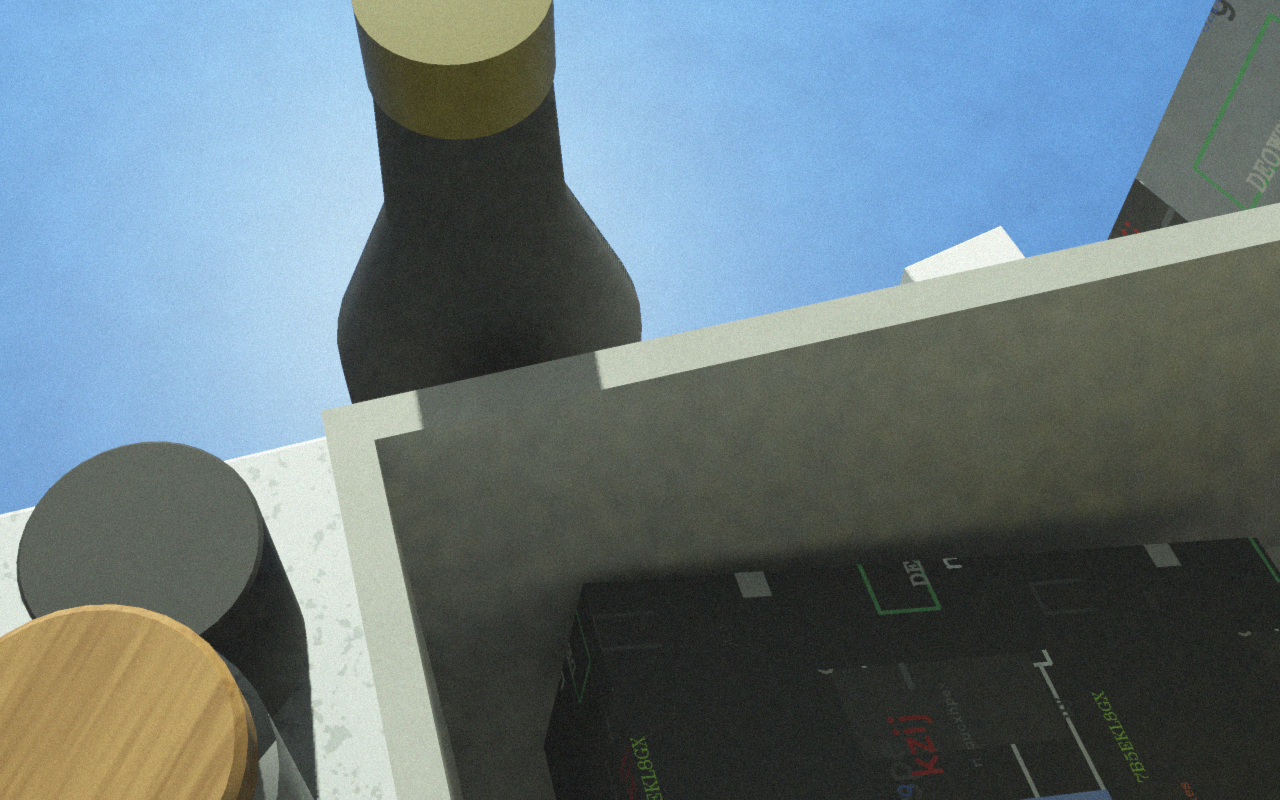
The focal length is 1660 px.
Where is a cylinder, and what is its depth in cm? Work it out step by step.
Location: (169, 556)
Endpoints: (39, 502), (300, 610)
Apparent size = sqrt((300 - 39)^2 + (610 - 502)^2) = 282 px
Real size ≈ 7.0 cm
Depth = focal length * real size / apparent size = 1660 * 7.0 / 282 = 41.2 cm
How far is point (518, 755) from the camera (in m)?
0.423
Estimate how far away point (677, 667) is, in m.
0.334
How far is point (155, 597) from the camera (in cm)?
37.5
